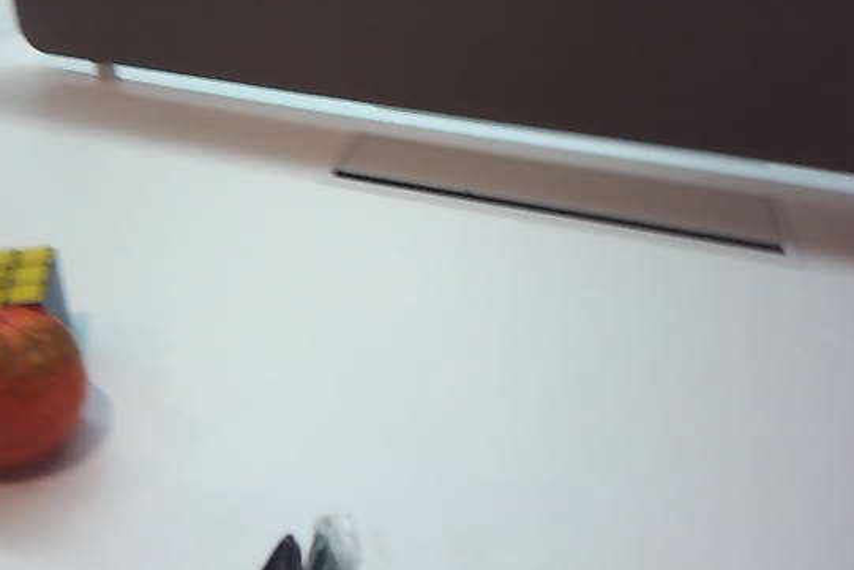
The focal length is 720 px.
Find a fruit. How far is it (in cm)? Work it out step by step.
Pixel: (3, 375)
Edges: (3, 308), (3, 468)
Size in the image = 468 - 308 = 160 px
Physical size ≈ 7.5 cm
Distance from the camera = focal length · physical size / size in the image = 720 · 7.5 / 160 = 33.8 cm
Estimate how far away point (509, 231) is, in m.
0.566
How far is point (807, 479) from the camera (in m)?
0.370
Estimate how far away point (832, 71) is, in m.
0.590
